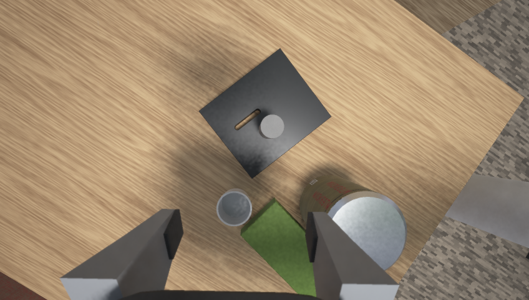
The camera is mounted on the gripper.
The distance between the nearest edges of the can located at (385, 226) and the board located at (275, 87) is 0.049 m.
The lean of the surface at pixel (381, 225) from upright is 90 deg.
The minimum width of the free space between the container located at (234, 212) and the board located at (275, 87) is 0.018 m.
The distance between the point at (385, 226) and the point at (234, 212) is 0.171 m.
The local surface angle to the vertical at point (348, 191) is 1 deg.
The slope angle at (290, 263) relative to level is 0 deg.
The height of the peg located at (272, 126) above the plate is 0.066 m.
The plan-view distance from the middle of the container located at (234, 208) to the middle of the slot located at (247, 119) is 0.103 m.
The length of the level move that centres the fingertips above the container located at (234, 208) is 0.039 m.
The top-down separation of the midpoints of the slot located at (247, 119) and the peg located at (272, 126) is 0.026 m.
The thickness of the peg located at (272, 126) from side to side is 0.021 m.
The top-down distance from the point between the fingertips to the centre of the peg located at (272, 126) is 0.059 m.
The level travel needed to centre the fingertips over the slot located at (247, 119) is 0.067 m.
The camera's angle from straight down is 3 deg.
